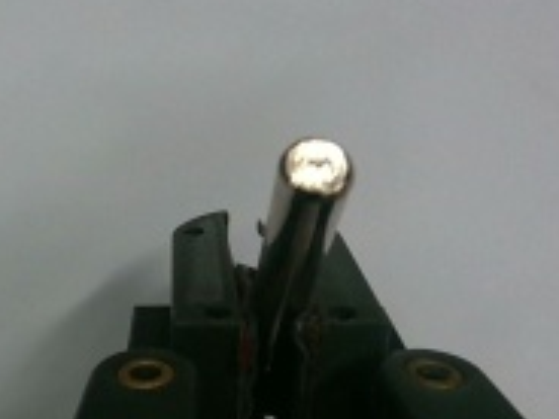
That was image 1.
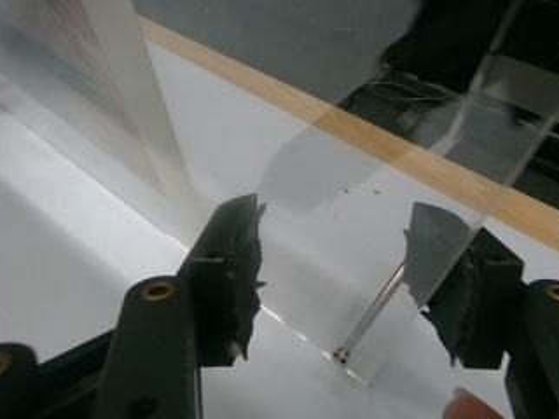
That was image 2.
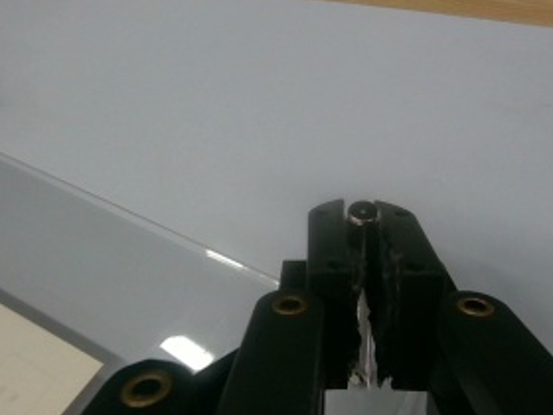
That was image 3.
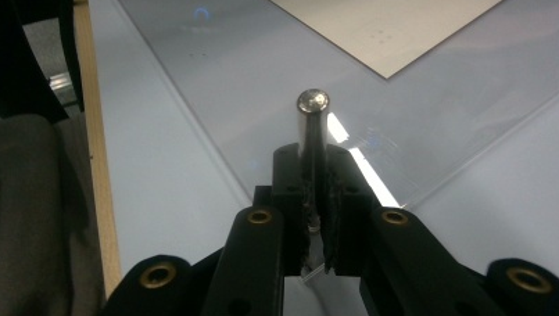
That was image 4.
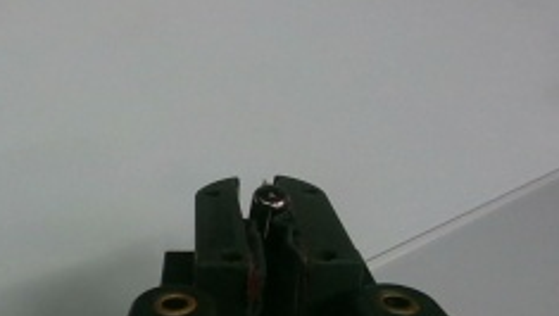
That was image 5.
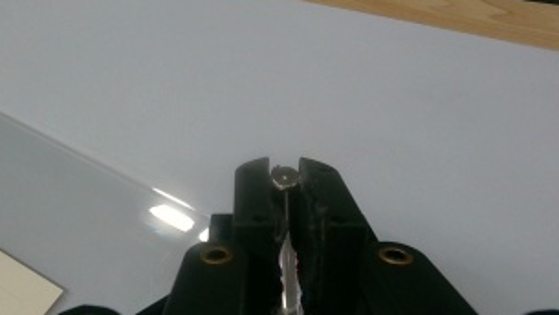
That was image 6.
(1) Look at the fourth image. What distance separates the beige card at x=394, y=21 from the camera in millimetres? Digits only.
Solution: 174
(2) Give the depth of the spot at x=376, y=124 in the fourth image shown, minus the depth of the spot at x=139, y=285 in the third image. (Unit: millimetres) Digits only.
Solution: -32
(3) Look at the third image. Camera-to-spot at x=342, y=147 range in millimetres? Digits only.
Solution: 184
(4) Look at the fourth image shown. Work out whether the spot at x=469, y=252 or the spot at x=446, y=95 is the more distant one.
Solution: spot at x=446, y=95
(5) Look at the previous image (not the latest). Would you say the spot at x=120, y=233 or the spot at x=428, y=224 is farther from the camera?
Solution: spot at x=428, y=224
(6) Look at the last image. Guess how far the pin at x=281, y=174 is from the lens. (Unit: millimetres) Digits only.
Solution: 100
